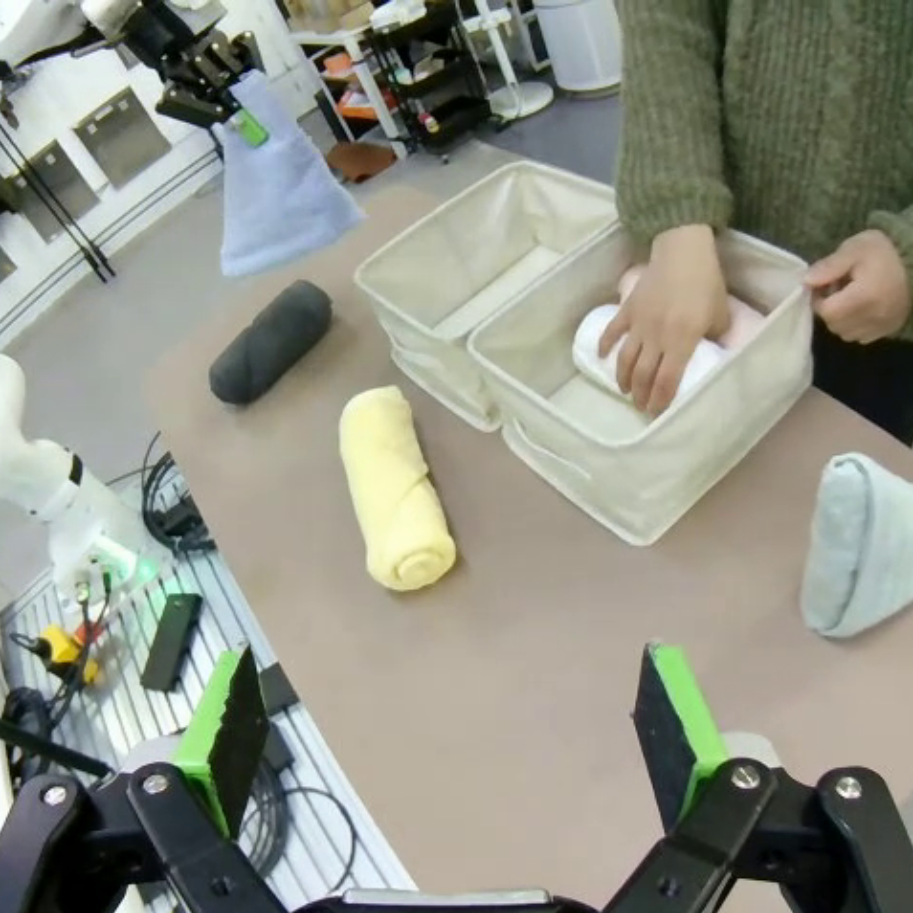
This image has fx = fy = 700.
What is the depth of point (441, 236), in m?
0.841
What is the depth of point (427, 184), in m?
2.950
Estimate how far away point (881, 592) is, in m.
0.439
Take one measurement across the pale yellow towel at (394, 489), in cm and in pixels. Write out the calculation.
Physical size ≈ 7.7 cm
Edges: (352, 500), (426, 481)
Size in the image = √((426 − 352)² + (500 − 481)²) = 76 px
